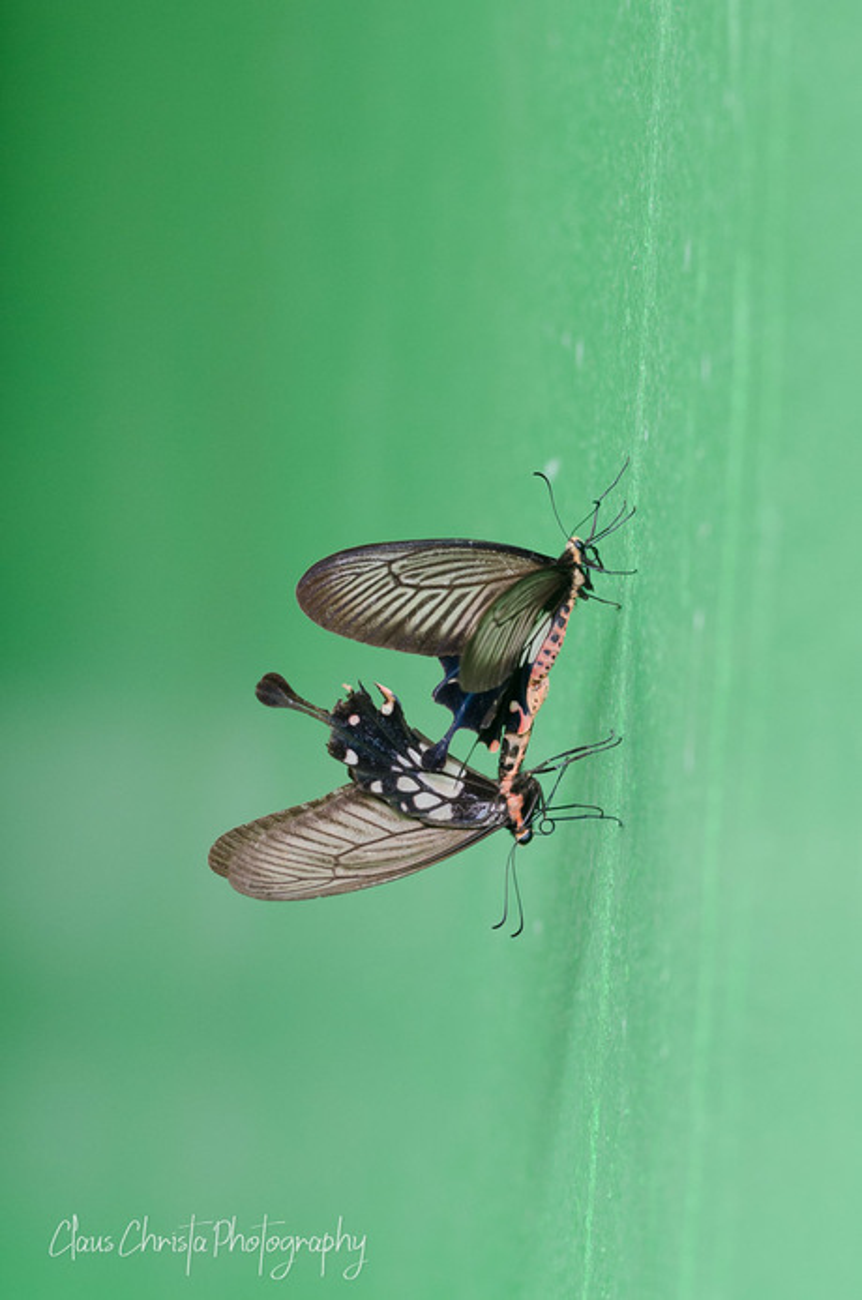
The nearer to the camera, of the spot at (844, 999) and the butterfly @ (379, 808), is the spot at (844, 999).
The nearer to the camera, of the spot at (851, 939) and the mating butterfly pair, is the spot at (851, 939).
The z-distance from the camera to the upper butterfly @ (461, 615) is 388 millimetres.
A string stretched from the butterfly @ (379, 808) to the mating butterfly pair @ (379, 744) would measure 12 millimetres.
As far as I can tell, the spot at (859, 75) is 274 millimetres from the camera.
